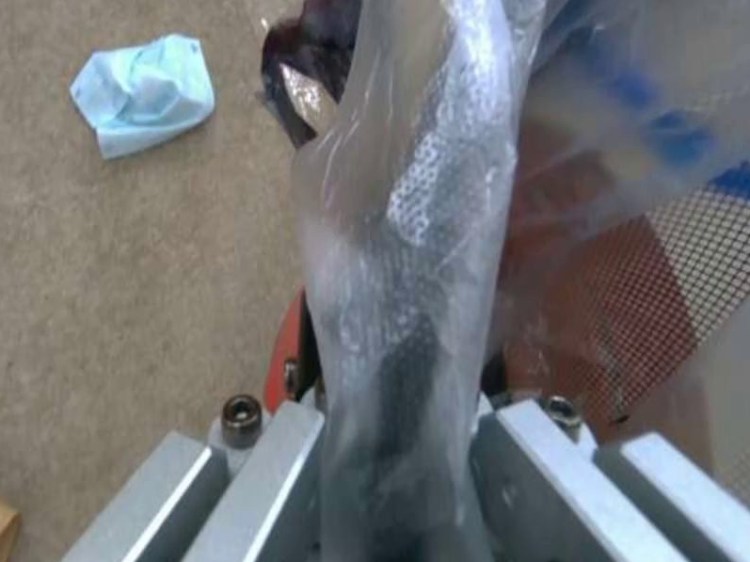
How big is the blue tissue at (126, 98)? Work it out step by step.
Actual size ≈ 12.3 cm
Opposite edges: (79, 113), (208, 74)
Size in pixels = √((208 - 79)² + (113 - 74)²) = 135 px
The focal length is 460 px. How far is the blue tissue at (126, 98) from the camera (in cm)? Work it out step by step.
Distance from the camera = focal length · actual size / size in pixels = 460 · 12.3 / 135 = 41.9 cm
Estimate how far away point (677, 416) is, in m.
0.19
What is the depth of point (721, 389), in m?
0.18
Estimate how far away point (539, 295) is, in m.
0.21
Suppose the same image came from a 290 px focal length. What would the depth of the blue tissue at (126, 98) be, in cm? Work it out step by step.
Distance from the camera = focal length · actual size / size in pixels = 290 · 12.3 / 135 = 26.4 cm
